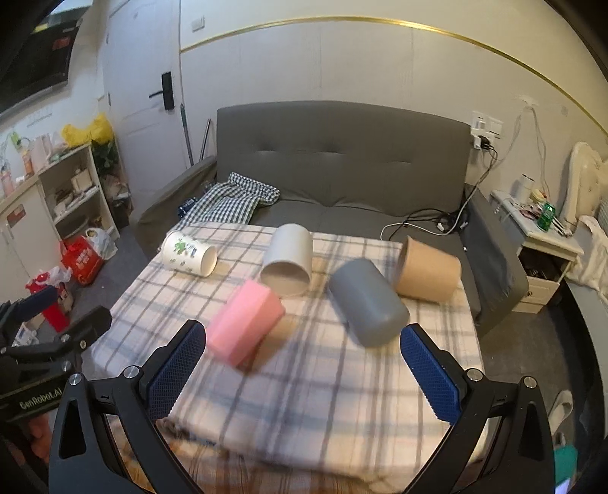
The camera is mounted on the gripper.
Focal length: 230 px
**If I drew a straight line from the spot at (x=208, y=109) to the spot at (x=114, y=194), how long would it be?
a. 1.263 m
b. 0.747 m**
a

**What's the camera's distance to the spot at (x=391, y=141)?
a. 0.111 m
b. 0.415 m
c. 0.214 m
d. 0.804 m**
d

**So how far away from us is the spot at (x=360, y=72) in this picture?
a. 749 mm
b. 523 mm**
a

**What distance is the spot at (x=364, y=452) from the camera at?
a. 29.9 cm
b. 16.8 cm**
b

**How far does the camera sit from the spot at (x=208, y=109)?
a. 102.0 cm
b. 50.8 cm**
a

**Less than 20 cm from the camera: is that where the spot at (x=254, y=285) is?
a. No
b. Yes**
a

